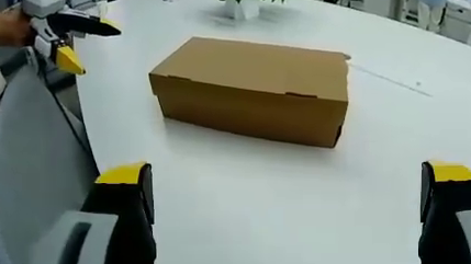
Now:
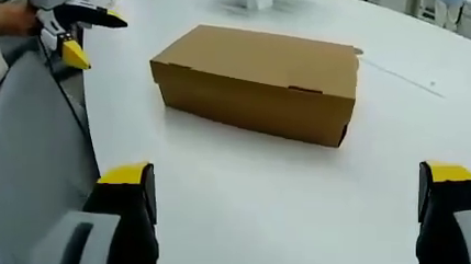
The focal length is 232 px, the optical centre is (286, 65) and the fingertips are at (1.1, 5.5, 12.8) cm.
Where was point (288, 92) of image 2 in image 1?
[284, 98]
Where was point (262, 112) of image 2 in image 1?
[260, 118]
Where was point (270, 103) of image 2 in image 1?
[266, 109]
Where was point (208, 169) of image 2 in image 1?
[209, 174]
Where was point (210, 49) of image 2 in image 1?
[205, 61]
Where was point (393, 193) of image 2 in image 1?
[390, 188]
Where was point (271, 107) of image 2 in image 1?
[268, 113]
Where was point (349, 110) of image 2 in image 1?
[343, 112]
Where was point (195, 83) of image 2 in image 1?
[194, 94]
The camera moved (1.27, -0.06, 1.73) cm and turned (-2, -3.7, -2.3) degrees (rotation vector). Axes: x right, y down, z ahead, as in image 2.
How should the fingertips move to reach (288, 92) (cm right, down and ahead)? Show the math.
Match in image 1: (284, 98)
Lens distortion: small
With the camera's turn undone = (284, 98) rotated by (2, 3.7, 2.3) degrees = (298, 90)
Parallax in x = 298 - 288 = 10 px
Pixels from centre = 298 - 286 = 12 px
Depth = (focal length * move right - pixels from centre * move ahead) / parallax = (232 * 1.27 - 12 * 1.73) / 10 = (294.64 - 20.76) / 10 = 273.88 / 10 = 27.4 cm
Right of the camera = (x - centre x) * depth / focal length = (288 - 286) * 27.4 / 232 = 0.2 cm
Down from the camera = (y - centre y) * depth / focal length = (92 - 65) * 27.4 / 232 = 3.2 cm
From the fingertips = (right, down, depth) - fingertips = (0.2, 3.2, 27.4) - (1.1, 5.5, 12.8) = (-0.9, -2.3, 14.6) cm
Between the fingers? no
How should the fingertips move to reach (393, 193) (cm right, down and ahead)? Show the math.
Match in image 1: (390, 188)
Lens distortion: too large to triangulate
Estimated depth ≈ 23.7 cm
Right of the camera ≈ 13.4 cm
Down from the camera ≈ 16.2 cm
From the fingertips = (right, down, depth) - fingertips = (13.4, 16.2, 23.7) - (1.1, 5.5, 12.8) = (12.3, 10.7, 10.9) cm
Between the fingers? no
